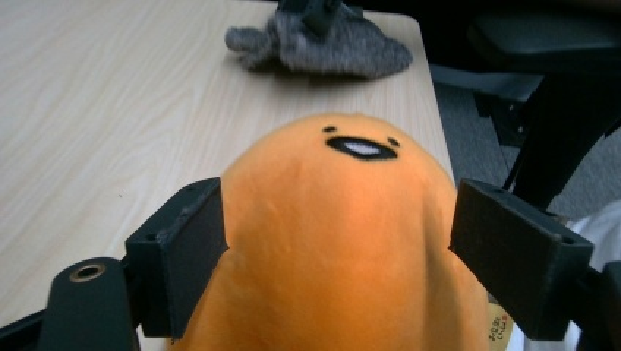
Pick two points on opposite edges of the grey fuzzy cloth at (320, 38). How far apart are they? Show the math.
True size ≈ 18.0 cm
Endpoints: (227, 31), (403, 46)
Size in the image = √((403 - 227)² + (46 - 31)²) = 177 px
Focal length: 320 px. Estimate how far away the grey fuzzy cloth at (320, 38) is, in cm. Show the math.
Distance from the camera = focal length · true size / size in the image = 320 · 18.0 / 177 = 32.5 cm
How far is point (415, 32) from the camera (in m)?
0.393
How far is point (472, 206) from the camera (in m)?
0.086
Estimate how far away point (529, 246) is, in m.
0.068
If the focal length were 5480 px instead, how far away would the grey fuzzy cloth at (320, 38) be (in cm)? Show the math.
Distance from the camera = focal length · true size / size in the image = 5480 · 18.0 / 177 = 557.3 cm
